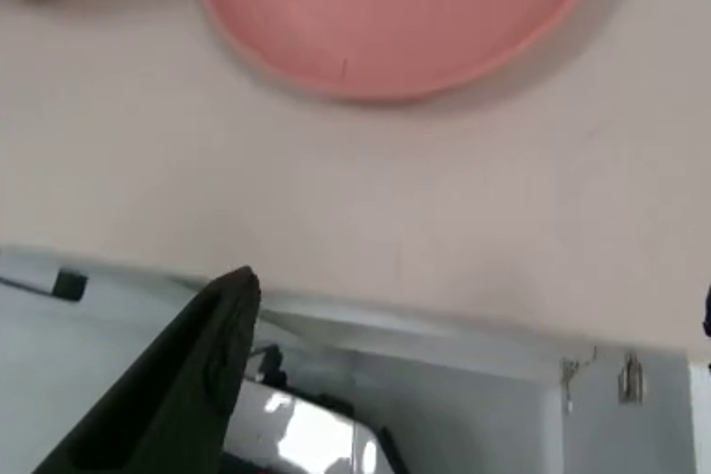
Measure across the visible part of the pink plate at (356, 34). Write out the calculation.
Real span: about 13.0 cm
Opposite edges: (226, 34), (541, 34)
Span in the image = 541 - 226 = 315 px
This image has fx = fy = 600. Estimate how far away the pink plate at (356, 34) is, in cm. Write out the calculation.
Depth = focal length * real span / span in the image = 600 * 13.0 / 315 = 24.8 cm
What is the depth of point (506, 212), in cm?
23.2
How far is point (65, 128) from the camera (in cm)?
26.9
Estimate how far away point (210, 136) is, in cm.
25.7
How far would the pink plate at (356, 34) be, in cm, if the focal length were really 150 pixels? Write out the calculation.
Depth = focal length * real span / span in the image = 150 * 13.0 / 315 = 6.2 cm
